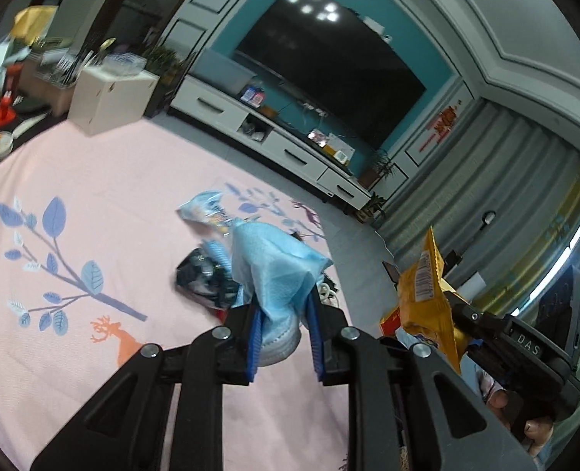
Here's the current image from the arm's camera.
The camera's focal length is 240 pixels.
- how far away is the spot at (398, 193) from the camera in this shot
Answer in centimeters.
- Around 264cm.
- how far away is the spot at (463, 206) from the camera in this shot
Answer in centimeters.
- Around 192cm.
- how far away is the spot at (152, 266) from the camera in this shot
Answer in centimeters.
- Around 25cm.
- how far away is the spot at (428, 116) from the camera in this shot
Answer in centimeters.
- Around 205cm.
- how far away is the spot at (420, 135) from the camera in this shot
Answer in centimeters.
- Around 219cm.
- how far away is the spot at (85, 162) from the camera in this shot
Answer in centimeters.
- Around 26cm.
